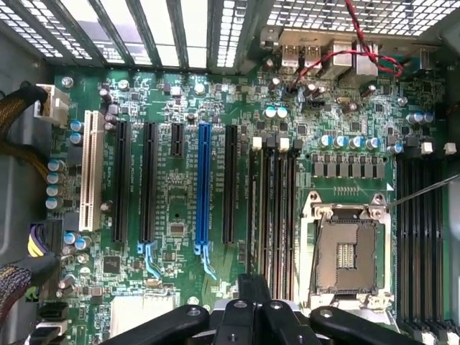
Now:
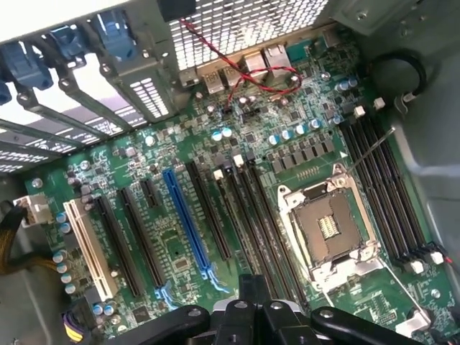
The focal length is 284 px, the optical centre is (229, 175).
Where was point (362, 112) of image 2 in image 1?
[429, 149]
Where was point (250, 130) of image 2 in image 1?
[305, 122]
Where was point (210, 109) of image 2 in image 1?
[276, 82]
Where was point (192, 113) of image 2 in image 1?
[253, 80]
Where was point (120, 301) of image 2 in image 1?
[96, 241]
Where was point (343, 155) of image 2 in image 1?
[388, 188]
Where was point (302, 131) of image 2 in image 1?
[358, 145]
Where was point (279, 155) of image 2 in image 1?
[324, 160]
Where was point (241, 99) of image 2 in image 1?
[309, 85]
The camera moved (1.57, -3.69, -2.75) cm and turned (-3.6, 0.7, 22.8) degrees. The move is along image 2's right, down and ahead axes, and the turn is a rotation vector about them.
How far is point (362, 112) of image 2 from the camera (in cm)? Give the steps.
Match in image 1: (429, 149)
Lens distortion: small
Without the rotation = (429, 149) rotated by (3.6, -0.7, -22.8) degrees = (398, 56)
Disparity in y = 56 - 112 = -56 px
Pixels from centre = 56 - 175 = -119 px
Depth = (focal length × move down - pixels from centre × move ahead) / disparity = (284 × (-3.69) - (-119) × (-2.75)) / (-56) = (-1047.96 - 327.25) / (-56) = -1375.21 / (-56) = 24.6 cm
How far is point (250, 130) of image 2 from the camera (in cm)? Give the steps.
Match in image 1: (305, 122)
Lens distortion: small
Without the rotation = (305, 122) rotated by (3.6, -0.7, -22.8) degrees = (272, 79)
Disparity in y = 79 - 130 = -51 px
Pixels from centre = 79 - 175 = -96 px
Depth = (focal length × move down - pixels from centre × move ahead) / disparity = (284 × (-3.69) - (-96) × (-2.75)) / (-51) = (-1047.96 - 264) / (-51) = -1311.96 / (-51) = 25.7 cm
